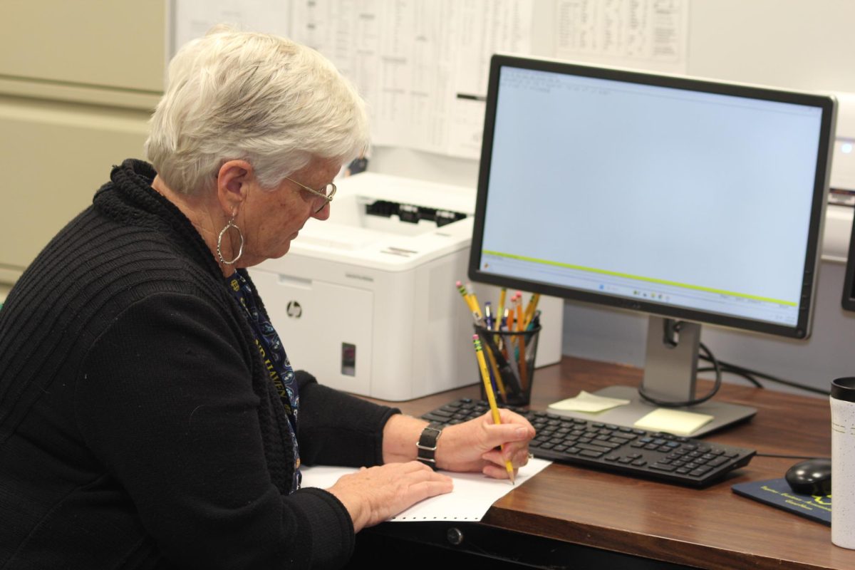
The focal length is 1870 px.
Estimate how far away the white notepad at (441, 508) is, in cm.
229.7
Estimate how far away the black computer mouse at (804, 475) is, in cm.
228.4
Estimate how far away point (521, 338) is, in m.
2.604
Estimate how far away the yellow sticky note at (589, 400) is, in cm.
261.2
